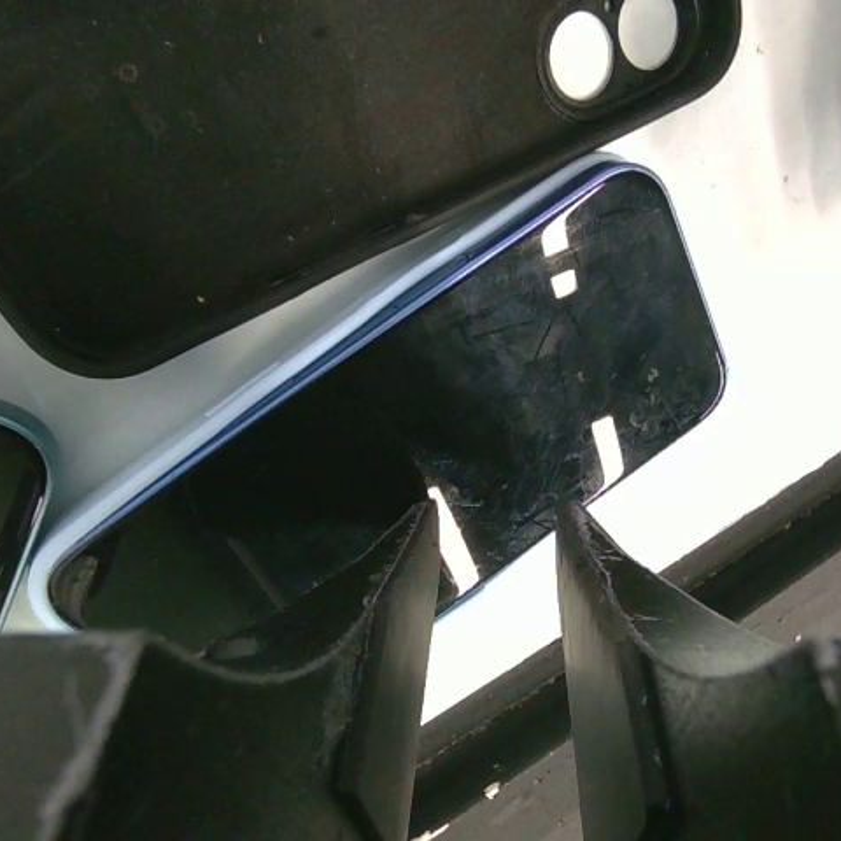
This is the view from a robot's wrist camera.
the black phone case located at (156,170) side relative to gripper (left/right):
left
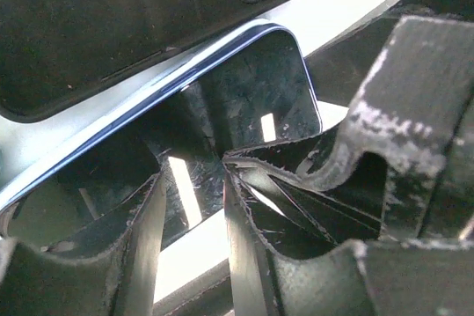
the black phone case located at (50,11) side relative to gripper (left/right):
left
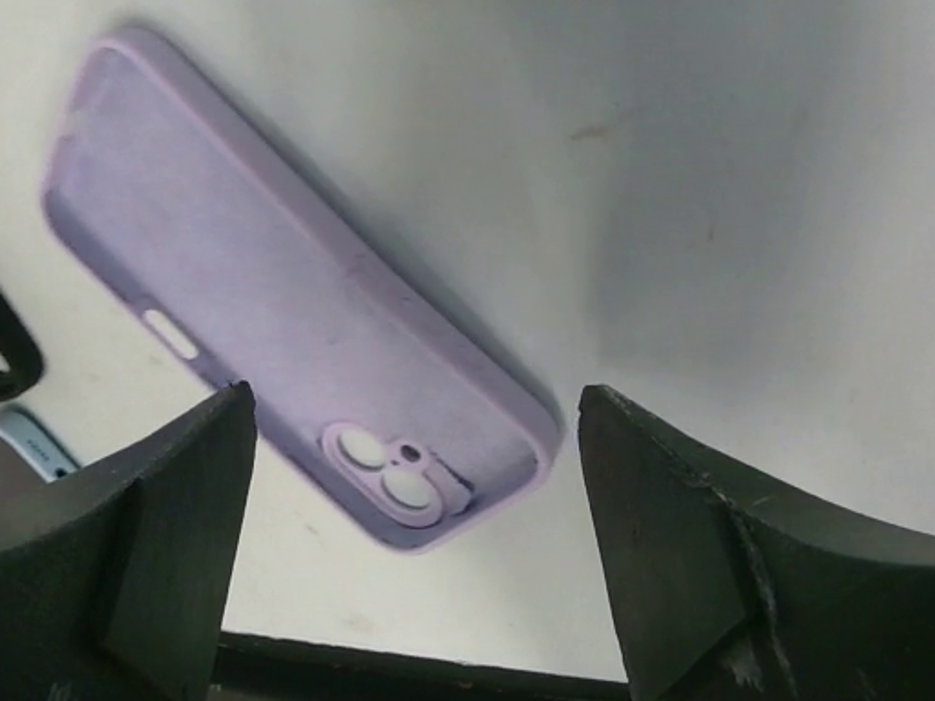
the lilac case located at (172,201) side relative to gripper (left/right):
left
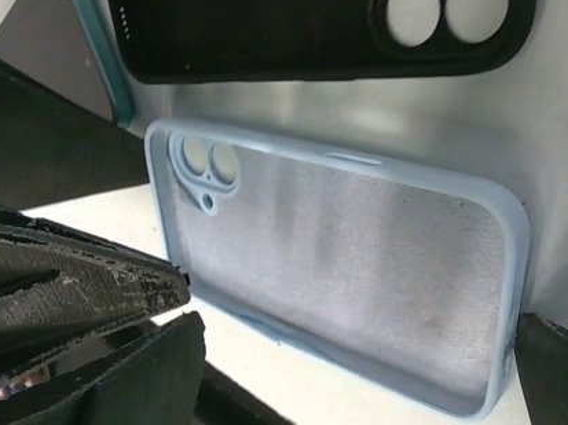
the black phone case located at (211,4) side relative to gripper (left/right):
left
